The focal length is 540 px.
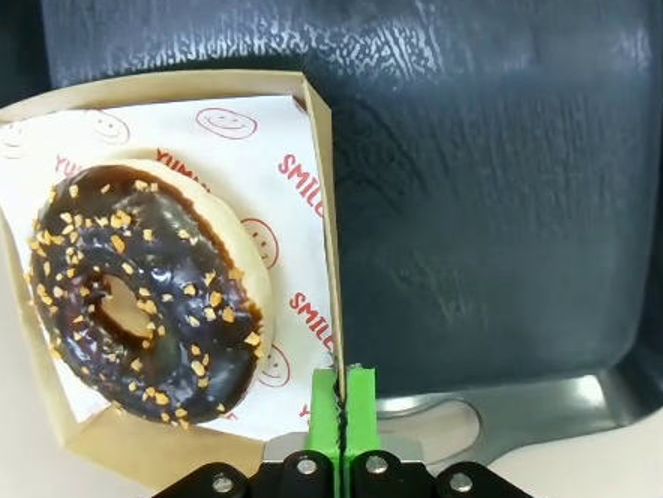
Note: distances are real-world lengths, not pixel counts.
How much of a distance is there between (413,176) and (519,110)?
0.163 ft

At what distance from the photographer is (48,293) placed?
0.164 m

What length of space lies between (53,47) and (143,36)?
0.129 ft

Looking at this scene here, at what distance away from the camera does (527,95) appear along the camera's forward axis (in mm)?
195

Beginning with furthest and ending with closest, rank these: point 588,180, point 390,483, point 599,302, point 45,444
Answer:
point 45,444 → point 599,302 → point 588,180 → point 390,483

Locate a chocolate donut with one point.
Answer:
(144, 290)

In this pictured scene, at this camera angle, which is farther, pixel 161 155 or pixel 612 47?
pixel 612 47

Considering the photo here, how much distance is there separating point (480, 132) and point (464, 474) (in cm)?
13.9

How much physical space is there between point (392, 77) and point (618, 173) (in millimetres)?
105

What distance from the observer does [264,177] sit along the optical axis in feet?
0.481

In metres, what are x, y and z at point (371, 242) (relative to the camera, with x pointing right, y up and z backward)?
(0.016, 0.003, -0.218)

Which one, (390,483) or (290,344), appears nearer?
(390,483)

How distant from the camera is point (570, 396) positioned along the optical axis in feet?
0.793

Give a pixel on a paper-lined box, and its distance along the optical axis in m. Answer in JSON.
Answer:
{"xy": [303, 183], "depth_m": 0.146}

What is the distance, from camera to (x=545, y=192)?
0.211m

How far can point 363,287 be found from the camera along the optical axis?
226mm

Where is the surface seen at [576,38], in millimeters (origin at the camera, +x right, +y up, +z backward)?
(95, 83, -186)

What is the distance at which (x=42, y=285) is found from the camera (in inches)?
6.42

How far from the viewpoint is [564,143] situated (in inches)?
7.98
